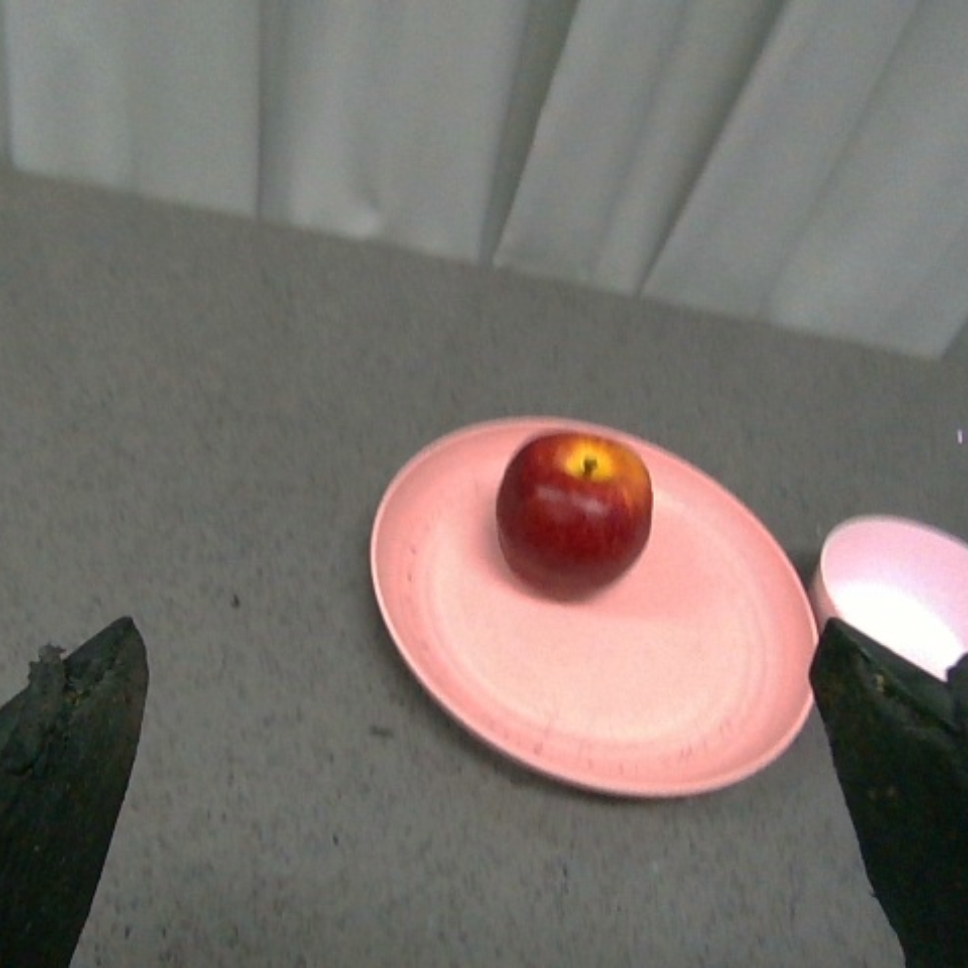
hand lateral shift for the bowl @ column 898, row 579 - Right by 26.8 centimetres
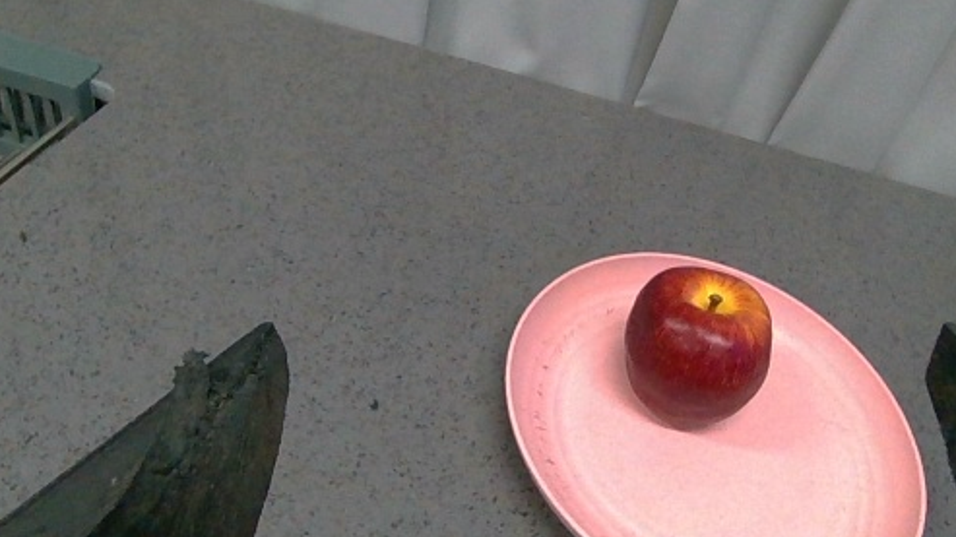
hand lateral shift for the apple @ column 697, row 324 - Right by 7.2 centimetres
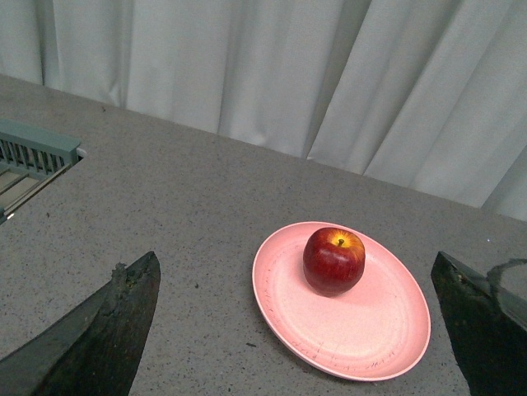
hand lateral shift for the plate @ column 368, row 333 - Right by 11.5 centimetres
